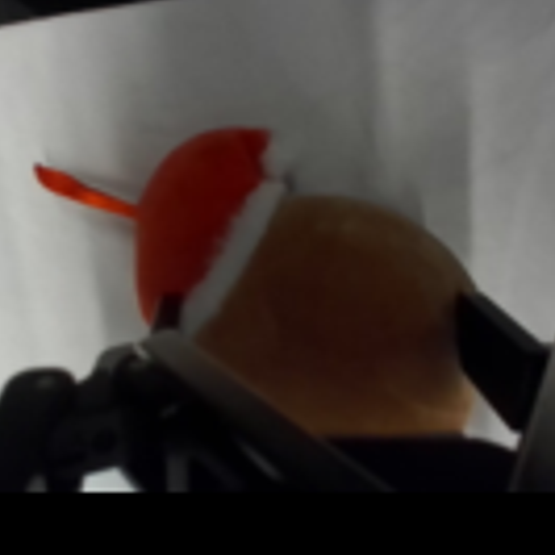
Need the farther of the point at (507, 411) and the point at (189, 260) from the camera. Answer: The more distant is the point at (189, 260).
Guess how far the potato near (331, 294) is from the lens. Answer: It's 5.8 in away.
Quick one: depth of the point at (114, 60)? Answer: Roughly 7.2 in from the viewpoint.
How far is the point at (465, 6) from me, looking through this camera? Answer: Depth: 7.5 in.
Estimate the distance that separates the point at (360, 185) and the potato near (331, 294). Answer: 2.9 in or so.
